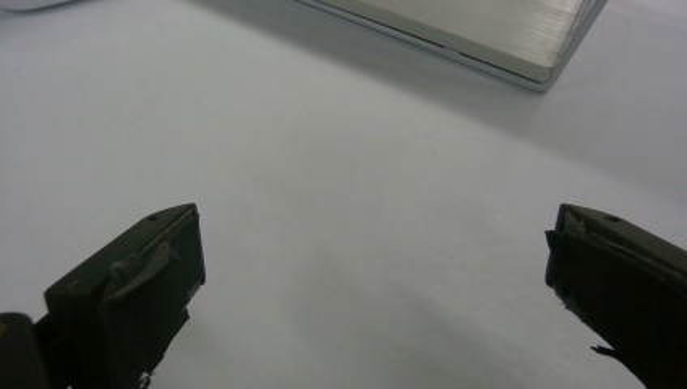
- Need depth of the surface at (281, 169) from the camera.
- 16.7 cm or so.
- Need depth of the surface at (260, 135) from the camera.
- 17.8 cm or so.
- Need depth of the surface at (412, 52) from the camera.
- 22.2 cm or so.
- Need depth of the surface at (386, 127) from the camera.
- 18.5 cm or so.
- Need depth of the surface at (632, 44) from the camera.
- 23.2 cm or so.
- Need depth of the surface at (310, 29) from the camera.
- 23.2 cm or so.
